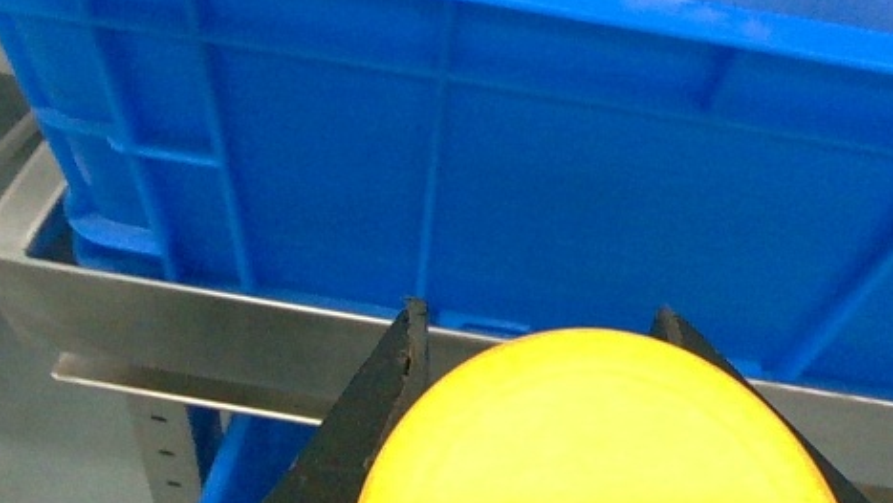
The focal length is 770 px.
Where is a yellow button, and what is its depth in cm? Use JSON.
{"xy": [584, 467], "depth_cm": 6.3}
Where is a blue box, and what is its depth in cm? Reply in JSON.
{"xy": [287, 113], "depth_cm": 21.6}
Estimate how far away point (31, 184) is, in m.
0.293
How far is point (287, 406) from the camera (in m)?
0.309
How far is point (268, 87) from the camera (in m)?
0.210
